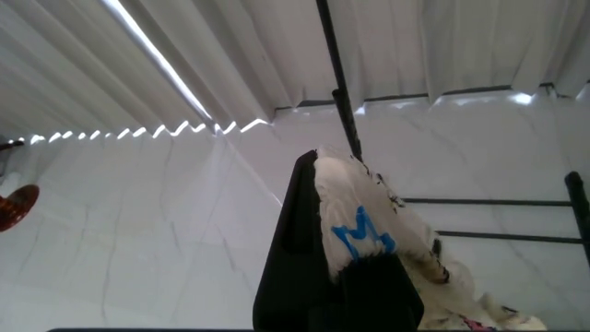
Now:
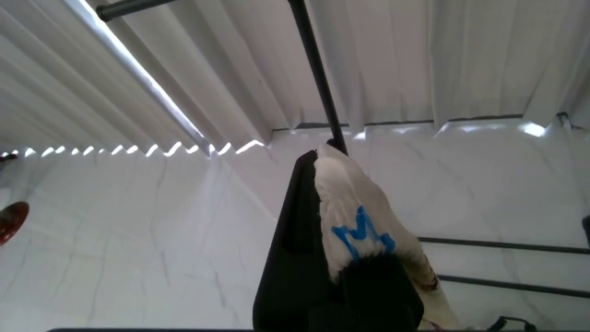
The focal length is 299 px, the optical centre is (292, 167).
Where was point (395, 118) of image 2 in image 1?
[393, 92]
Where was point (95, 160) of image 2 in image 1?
[102, 144]
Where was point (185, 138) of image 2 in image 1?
[193, 117]
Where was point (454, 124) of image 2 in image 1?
[447, 97]
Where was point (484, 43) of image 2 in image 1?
[474, 16]
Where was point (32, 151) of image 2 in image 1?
[39, 138]
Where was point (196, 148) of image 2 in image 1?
[203, 126]
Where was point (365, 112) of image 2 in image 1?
[364, 87]
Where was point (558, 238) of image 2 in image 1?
[543, 193]
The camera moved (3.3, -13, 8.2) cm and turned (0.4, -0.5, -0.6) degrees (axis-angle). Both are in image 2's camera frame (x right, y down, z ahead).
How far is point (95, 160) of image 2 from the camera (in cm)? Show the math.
In image 1: (102, 144)
Lens distortion: small
With the camera's turn undone = (102, 144) rotated by (-0.4, 0.5, 0.6) degrees = (106, 144)
Shift in y = 144 - 160 = -16 px
Pixels from centre = 144 - 167 = -23 px
Depth = (focal length * move down - pixels from centre * move ahead) / shift = (299 * (-13) - (-23) * 8.2) / (-16) = (-3887 - (-188.6)) / (-16) = -3698.4 / (-16) = 231.2 cm
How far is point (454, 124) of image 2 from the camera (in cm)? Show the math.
In image 1: (447, 97)
Lens distortion: small
With the camera's turn undone = (447, 97) rotated by (-0.4, 0.5, 0.6) degrees = (451, 101)
Shift in y = 101 - 124 = -23 px
Pixels from centre = 101 - 167 = -66 px
Depth = (focal length * move down - pixels from centre * move ahead) / shift = (299 * (-13) - (-66) * 8.2) / (-23) = (-3887 - (-541.2)) / (-23) = -3345.8 / (-23) = 145.5 cm
